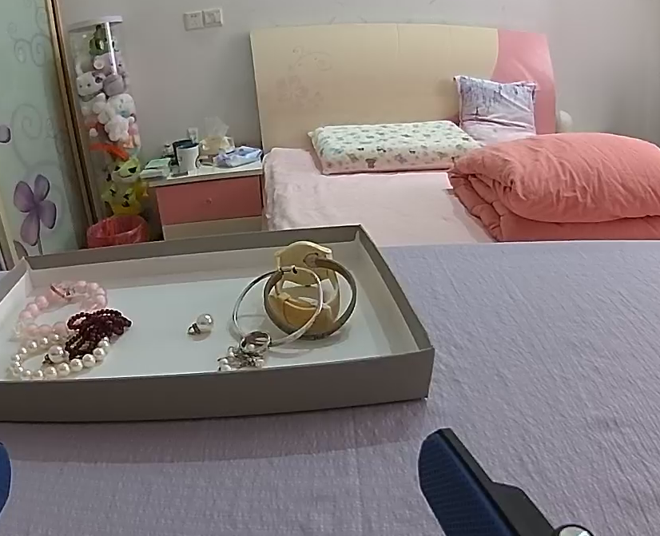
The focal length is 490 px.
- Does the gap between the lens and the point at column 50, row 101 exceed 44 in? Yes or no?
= Yes.
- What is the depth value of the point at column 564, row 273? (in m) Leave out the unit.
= 0.433
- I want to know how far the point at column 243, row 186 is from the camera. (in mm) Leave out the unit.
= 1956
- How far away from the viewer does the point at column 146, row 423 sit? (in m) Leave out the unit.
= 0.259
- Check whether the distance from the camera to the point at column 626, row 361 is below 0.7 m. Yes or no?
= Yes.
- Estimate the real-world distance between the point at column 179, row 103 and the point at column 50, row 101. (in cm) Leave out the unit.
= 58.9
